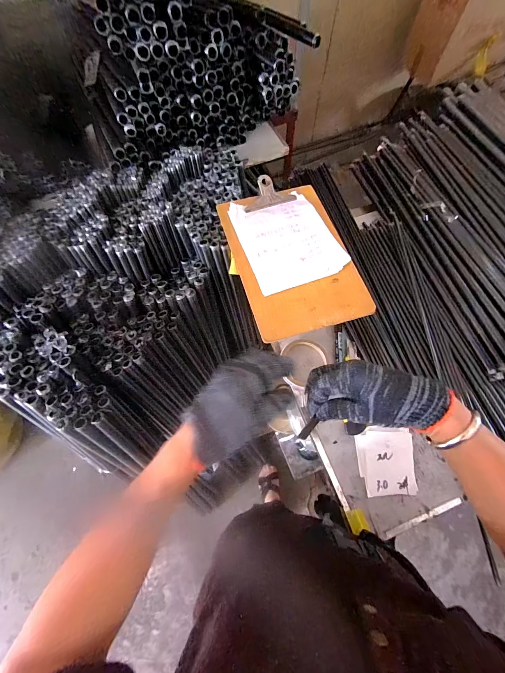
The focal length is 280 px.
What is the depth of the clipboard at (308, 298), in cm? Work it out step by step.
Edges: (292, 189), (339, 324)
Real size ≈ 24.8 cm
Size in the image = sqrt((339 - 292)^2 + (324 - 189)^2) = 143 px
Depth = focal length * real size / size in the image = 280 * 24.8 / 143 = 48.6 cm
